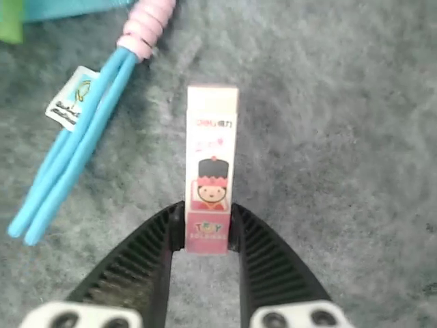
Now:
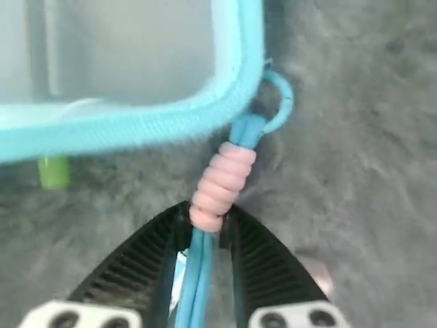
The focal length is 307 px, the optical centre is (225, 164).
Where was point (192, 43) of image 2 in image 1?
out of view
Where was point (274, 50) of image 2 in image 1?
out of view
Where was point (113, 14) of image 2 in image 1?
out of view
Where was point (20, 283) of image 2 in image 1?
out of view
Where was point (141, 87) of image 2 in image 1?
out of view
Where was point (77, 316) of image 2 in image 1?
on the gripper
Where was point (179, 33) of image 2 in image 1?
out of view
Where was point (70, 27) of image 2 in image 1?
out of view
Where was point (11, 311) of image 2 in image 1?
out of view
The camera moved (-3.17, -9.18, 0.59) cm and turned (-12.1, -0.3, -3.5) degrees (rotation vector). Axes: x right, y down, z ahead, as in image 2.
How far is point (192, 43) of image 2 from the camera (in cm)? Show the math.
Same point in image 1: out of view, so can't triangulate
Estimated depth ≈ 10.8 cm
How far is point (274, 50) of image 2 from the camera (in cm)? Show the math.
Same point in image 1: out of view, so can't triangulate
Estimated depth ≈ 10.8 cm
